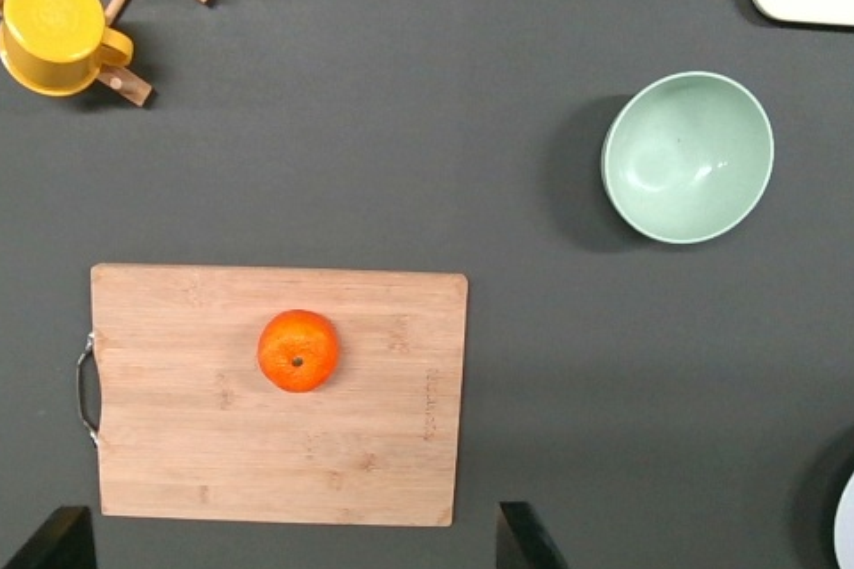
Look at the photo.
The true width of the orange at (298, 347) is 6.5cm.
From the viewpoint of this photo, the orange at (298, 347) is 55.7cm away.
